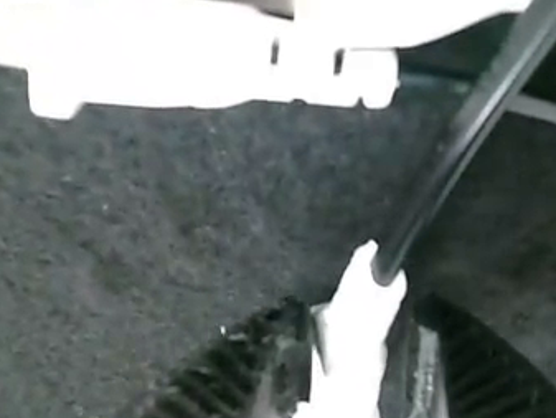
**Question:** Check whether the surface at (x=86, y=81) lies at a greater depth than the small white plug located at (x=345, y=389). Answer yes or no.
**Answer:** no

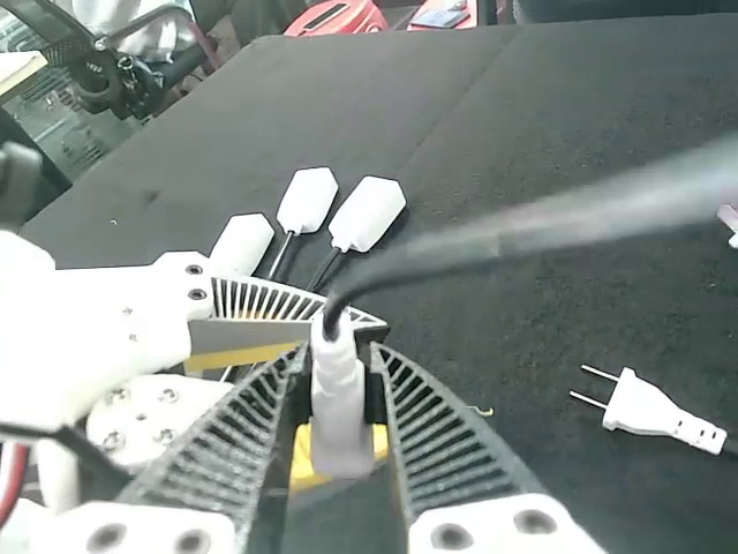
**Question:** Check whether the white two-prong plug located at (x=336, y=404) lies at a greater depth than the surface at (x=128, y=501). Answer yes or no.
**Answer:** yes

